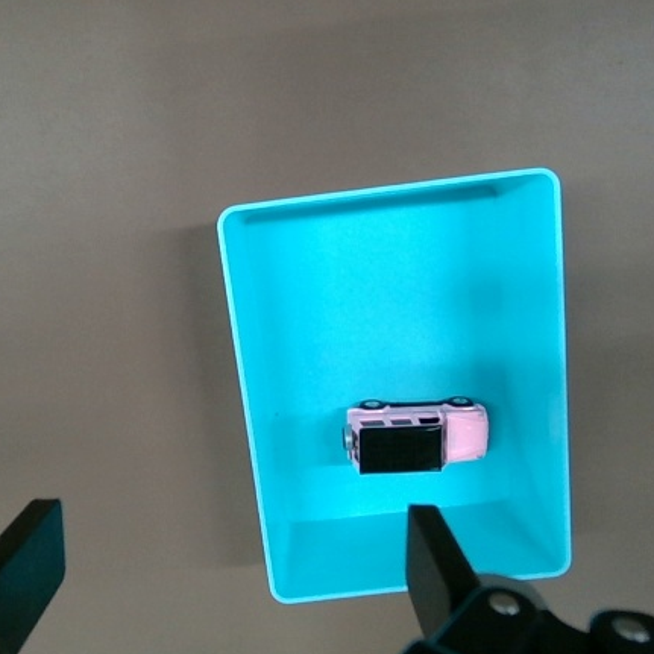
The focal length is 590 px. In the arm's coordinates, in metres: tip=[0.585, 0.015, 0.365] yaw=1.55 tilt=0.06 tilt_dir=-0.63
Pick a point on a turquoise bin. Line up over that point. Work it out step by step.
Turquoise bin: at (407, 292)
Spot straight below the gripper: (275, 302)
Offset right in the picture ≈ 0.117 m
Offset up in the picture ≈ 0.008 m
Picture right, in the arm's axes = (cos(yaw), sin(yaw)) = (cos(1.55), sin(1.55)) = (0.021, 1.000)
Picture up, in the arm's axes = (-sin(yaw), cos(yaw)) = (-1.000, 0.021)
Move = offset right × picture right + offset up × picture up = 0.117 × (0.021, 1.000) + 0.008 × (-1.000, 0.021) = (-0.006, 0.117) m
New position = tip + move = (0.585, 0.015) + (-0.006, 0.117) = (0.579, 0.132) m
Length of the move = √((-0.006)² + 0.117²) = 0.117 m
Lined up to begin with (within 0.02 m)? 0.117 ≥ 0.02, so no
